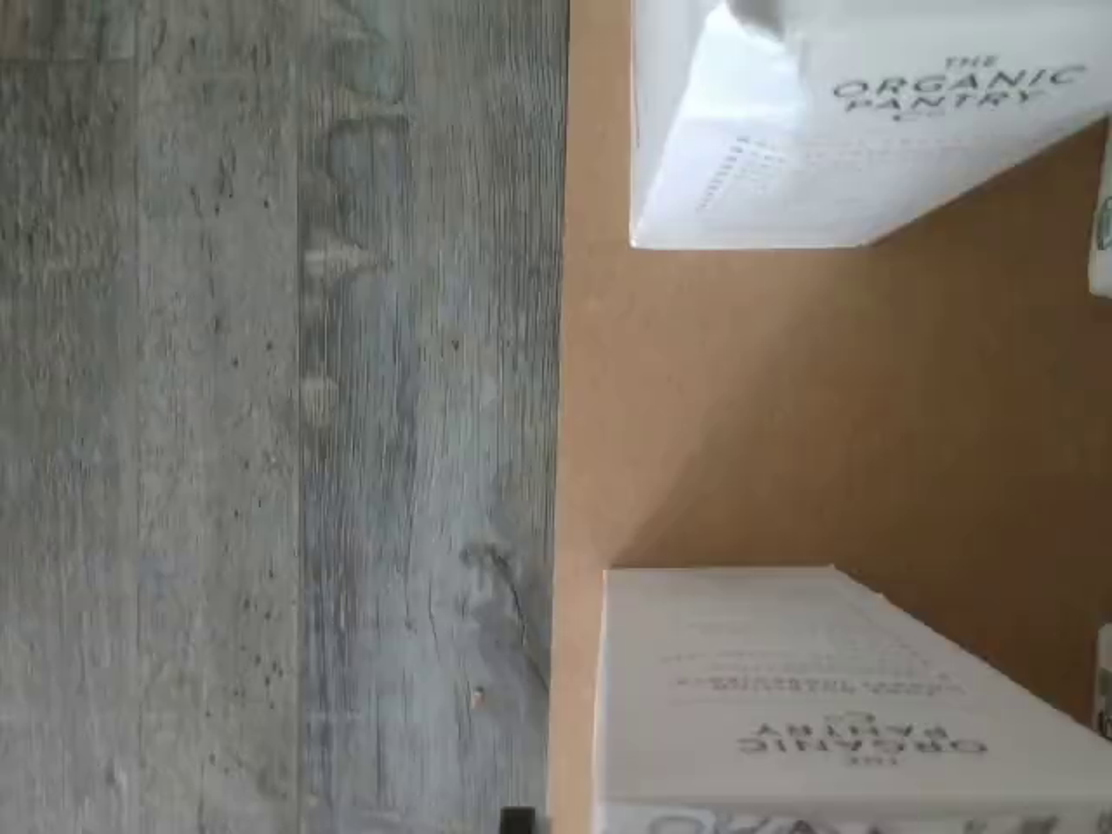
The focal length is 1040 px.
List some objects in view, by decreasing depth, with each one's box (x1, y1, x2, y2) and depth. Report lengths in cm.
1. brown cardboard sheet: [549, 0, 1112, 834], 29.5 cm
2. white box: [594, 568, 1112, 834], 15.7 cm
3. white box: [631, 0, 1112, 248], 15.1 cm

